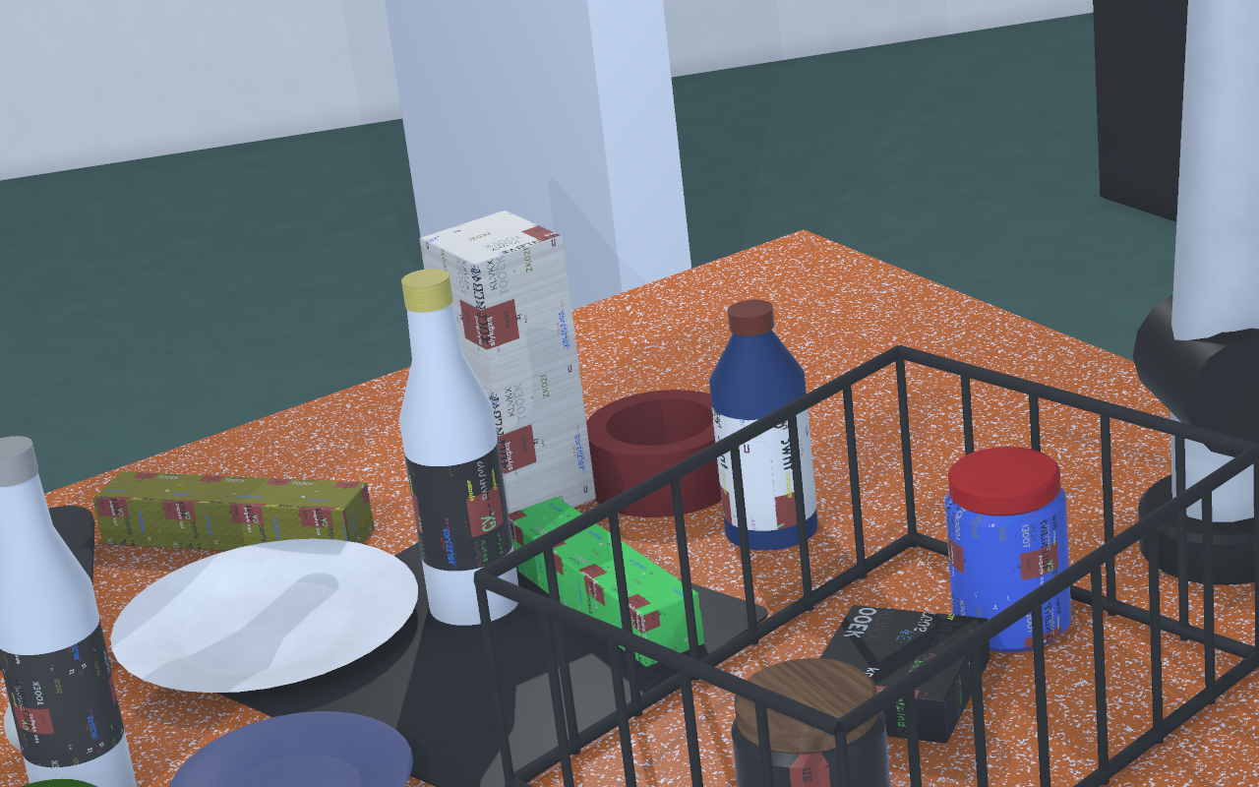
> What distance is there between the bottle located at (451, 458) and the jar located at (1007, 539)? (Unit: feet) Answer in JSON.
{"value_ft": 1.2}
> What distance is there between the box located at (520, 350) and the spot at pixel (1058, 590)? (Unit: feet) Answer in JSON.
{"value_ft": 1.7}
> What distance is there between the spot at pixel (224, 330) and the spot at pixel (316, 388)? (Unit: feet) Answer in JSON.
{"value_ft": 1.0}
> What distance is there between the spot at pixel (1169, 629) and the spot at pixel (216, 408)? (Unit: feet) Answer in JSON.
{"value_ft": 7.7}
